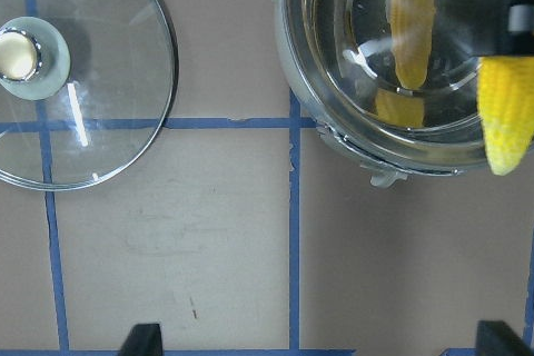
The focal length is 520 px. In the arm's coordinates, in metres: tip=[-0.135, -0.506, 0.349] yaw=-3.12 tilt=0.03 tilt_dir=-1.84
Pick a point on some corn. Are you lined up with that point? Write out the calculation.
Corn: pixel (411, 6)
Where the gripper would land: (297, 186)
Error right in the picture ≈ 0.095 m
Error up in the picture ≈ 0.155 m
Picture right, in the arm's axes = (cos(yaw), sin(yaw)) = (cos(-3.12), sin(-3.12)) = (-1.000, -0.022)
Picture up, in the arm's axes = (-sin(yaw), cos(yaw)) = (0.022, -1.000)
Move = error right * picture right + error up * picture up = 0.095 * (-1.000, -0.022) + 0.155 * (0.022, -1.000) = (-0.092, -0.157) m
New position = tip + move = (-0.135, -0.506) + (-0.092, -0.157) = (-0.227, -0.663) m
Length of the move = sqrt((-0.092)^2 + (-0.157)^2) = 0.182 m
Lined up (within 0.02 m)? 0.182 >= 0.02, so no
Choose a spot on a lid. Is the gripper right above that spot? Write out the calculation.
Lid: pixel (47, 60)
Where the gripper would land: (297, 186)
Error right in the picture ≈ -0.210 m
Error up in the picture ≈ 0.116 m
Picture right, in the arm's axes = (cos(yaw), sin(yaw)) = (cos(-3.12), sin(-3.12)) = (-1.000, -0.022)
Picture up, in the arm's axes = (-sin(yaw), cos(yaw)) = (0.022, -1.000)
Move = error right * picture right + error up * picture up = -0.210 * (-1.000, -0.022) + 0.116 * (0.022, -1.000) = (0.213, -0.111) m
New position = tip + move = (-0.135, -0.506) + (0.213, -0.111) = (0.078, -0.617) m
Length of the move = sqrt(0.213^2 + (-0.111)^2) = 0.240 m
Lined up (within 0.02 m)? 0.240 >= 0.02, so no
